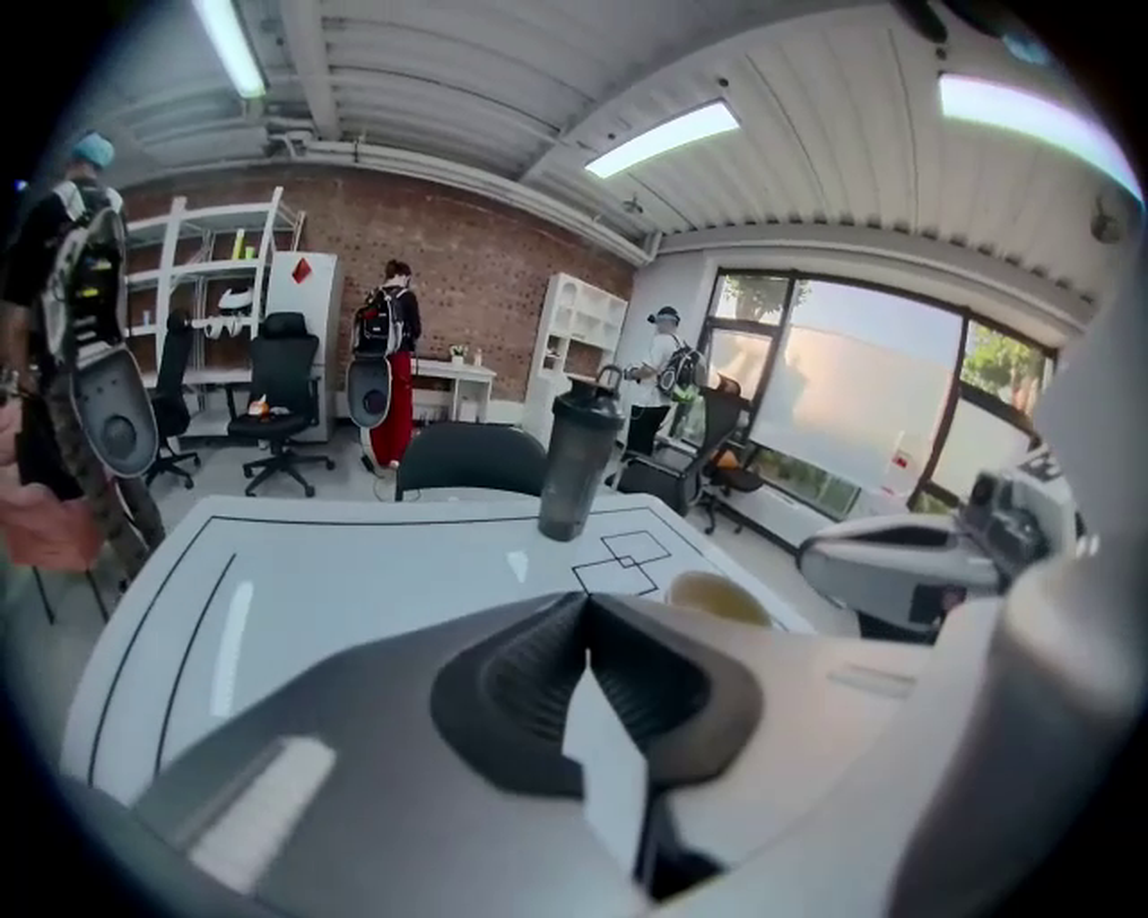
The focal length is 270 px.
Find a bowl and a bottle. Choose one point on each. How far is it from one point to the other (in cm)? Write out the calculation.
Bowl: at (720, 597), depth ≈ 27.9 cm
Bottle: at (580, 463), depth ≈ 32.8 cm
Offset in the image plane ≈ 22.9 cm
Depth offset = 32.8 − 27.9 = 4.9 cm
Total distance = √(offset in the image plane² + depth offset²) = √(22.9² + 4.9²) = 23.4 cm
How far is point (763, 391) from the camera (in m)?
2.479
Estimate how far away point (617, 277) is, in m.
3.246
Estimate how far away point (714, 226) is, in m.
2.278
